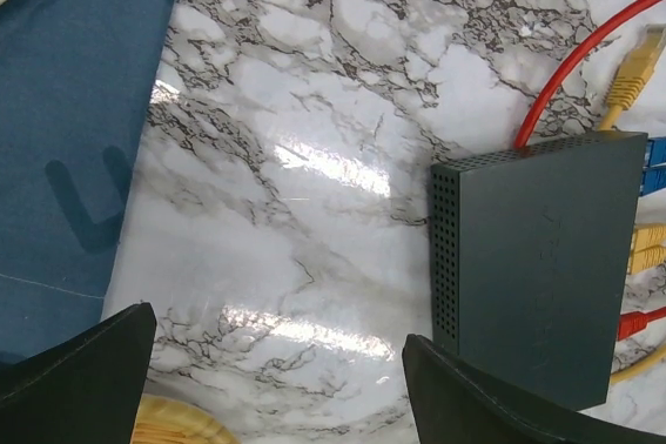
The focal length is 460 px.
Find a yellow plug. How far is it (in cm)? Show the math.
Position in the image: (636, 71)
Opposite edges: (619, 69), (644, 86)
Size in the image = √((644 − 619)² + (86 − 69)²) = 30 px
Physical size ≈ 1.5 cm
Depth = focal length × physical size ÷ size in the image = 460 × 1.5 ÷ 30 = 23.0 cm
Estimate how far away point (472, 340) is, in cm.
23.2
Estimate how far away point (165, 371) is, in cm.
22.3
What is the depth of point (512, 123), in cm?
23.4
